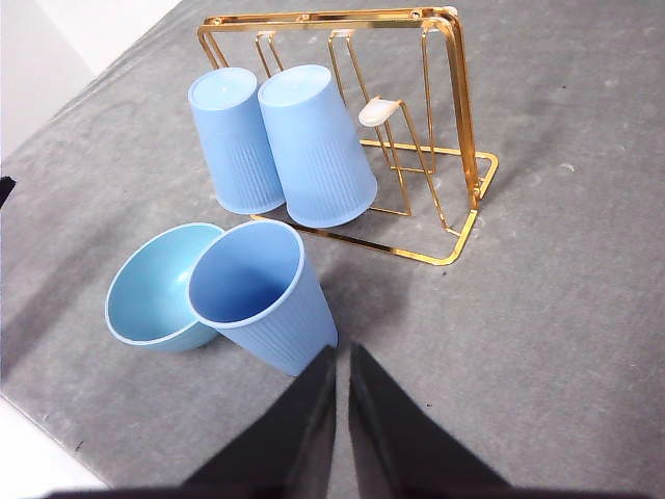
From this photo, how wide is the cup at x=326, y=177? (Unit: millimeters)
About 66 mm.
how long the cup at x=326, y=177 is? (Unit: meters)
About 0.125 m.
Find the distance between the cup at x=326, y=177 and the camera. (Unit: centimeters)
About 36.2 cm.
